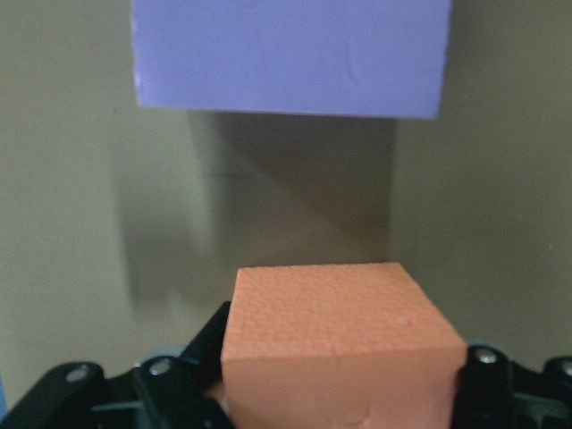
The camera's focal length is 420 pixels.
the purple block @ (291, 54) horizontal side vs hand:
Left
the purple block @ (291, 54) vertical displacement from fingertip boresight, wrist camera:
Up 8.5cm
